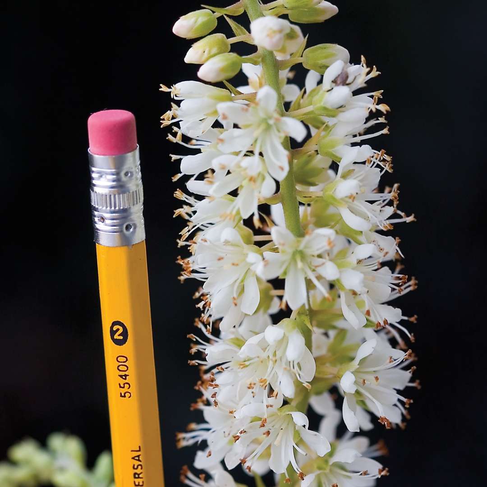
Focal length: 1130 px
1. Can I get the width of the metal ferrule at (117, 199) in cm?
about 0.7 centimeters
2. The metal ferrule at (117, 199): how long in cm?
about 1.2 centimeters
